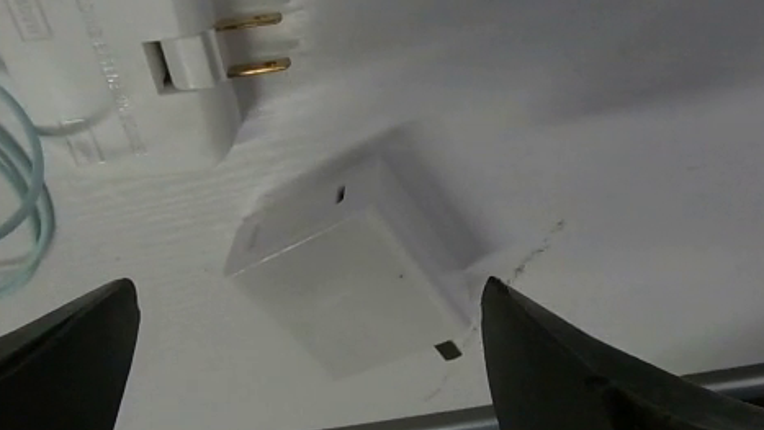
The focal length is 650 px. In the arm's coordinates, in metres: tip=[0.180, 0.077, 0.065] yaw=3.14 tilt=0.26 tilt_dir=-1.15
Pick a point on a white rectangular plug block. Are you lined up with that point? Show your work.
White rectangular plug block: pixel (342, 260)
Spot straight below the gripper: (328, 189)
Offset right in the picture ~ 0.005 m
Offset up in the picture ~ -0.016 m
Picture right, in the arm's axes = (cos(yaw), sin(yaw)) = (cos(3.14), sin(3.14)) = (-1.000, 0.002)
Picture up, in the arm's axes = (-sin(yaw), cos(yaw)) = (-0.002, -1.000)
Move = offset right * picture right + offset up * picture up = 0.005 * (-1.000, 0.002) + (-0.016) * (-0.002, -1.000) = (-0.005, 0.016) m
New position = tip + move = (0.180, 0.077) + (-0.005, 0.016) = (0.175, 0.093) m
Distance to move = sqrt((-0.005)**2 + 0.016**2) = 0.017 m
Lined up (within 0.02 m)? 0.017 < 0.02, so yes
